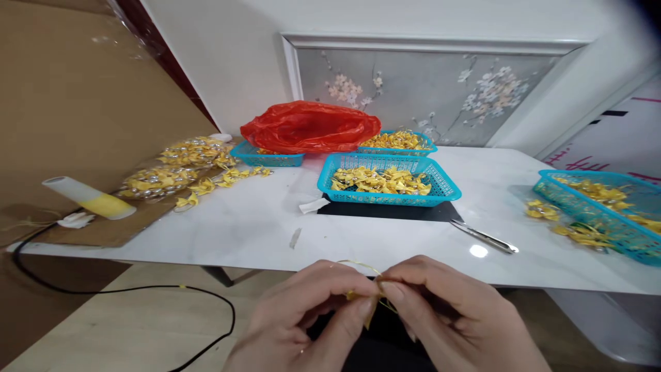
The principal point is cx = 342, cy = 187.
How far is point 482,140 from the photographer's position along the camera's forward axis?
640mm

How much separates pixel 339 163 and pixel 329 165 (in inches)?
3.06

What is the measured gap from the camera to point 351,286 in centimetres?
11.0

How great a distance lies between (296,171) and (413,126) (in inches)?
19.02

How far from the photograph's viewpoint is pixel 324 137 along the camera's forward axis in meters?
0.429

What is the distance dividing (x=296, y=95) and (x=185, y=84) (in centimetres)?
35.1

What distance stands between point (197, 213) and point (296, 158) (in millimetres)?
278

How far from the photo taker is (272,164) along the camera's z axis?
480 mm

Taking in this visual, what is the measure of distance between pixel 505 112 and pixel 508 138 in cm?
14.1

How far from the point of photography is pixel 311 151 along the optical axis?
0.429m

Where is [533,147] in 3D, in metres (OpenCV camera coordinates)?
(0.729, -0.200, 0.626)

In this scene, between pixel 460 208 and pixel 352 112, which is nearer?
pixel 460 208

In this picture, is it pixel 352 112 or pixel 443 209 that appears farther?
pixel 352 112

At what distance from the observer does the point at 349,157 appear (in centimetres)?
46.2

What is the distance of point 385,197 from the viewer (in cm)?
33.6

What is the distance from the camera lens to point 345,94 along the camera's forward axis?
536 mm

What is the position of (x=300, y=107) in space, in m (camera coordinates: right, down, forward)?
(-0.110, -0.278, 0.434)

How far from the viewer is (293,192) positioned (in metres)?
0.392

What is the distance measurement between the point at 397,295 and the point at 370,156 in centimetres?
40.4

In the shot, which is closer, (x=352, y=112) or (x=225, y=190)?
(x=225, y=190)

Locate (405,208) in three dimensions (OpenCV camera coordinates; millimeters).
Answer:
(137, 62, 355)
